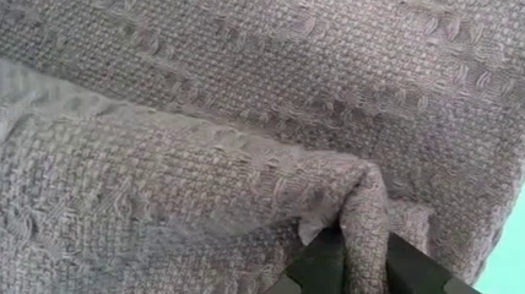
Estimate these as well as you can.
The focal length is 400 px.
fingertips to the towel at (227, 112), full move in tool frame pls 1.5in to the left; 1.2in up; 0.9in forward
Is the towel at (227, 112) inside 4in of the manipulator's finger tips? yes
